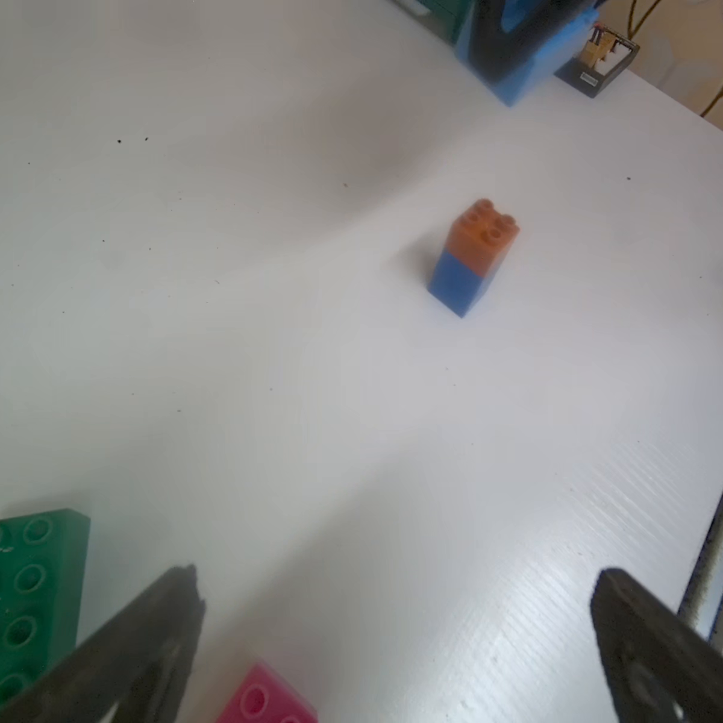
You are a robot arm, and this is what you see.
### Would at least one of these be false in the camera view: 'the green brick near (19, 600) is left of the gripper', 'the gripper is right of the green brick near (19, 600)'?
no

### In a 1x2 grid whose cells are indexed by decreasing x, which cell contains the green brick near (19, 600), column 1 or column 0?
column 1

